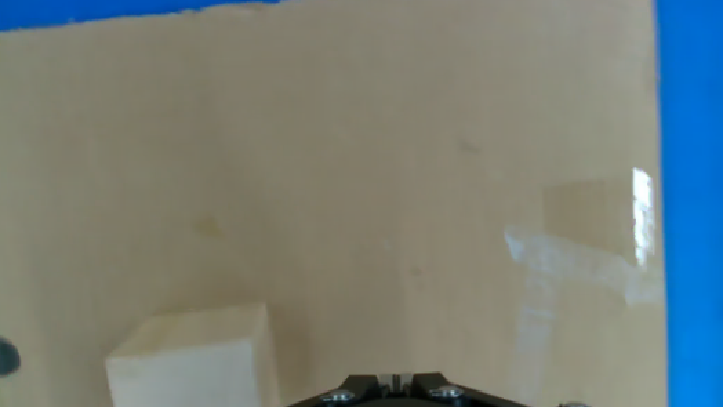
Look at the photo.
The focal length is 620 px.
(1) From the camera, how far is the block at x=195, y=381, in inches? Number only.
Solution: 10.3
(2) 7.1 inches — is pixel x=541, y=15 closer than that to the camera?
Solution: No.
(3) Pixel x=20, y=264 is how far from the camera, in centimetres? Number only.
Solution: 31.5
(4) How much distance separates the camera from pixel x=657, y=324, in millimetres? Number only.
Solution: 338
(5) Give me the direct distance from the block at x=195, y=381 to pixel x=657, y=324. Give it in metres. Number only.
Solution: 0.247
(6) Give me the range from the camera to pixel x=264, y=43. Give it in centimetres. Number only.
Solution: 31.0
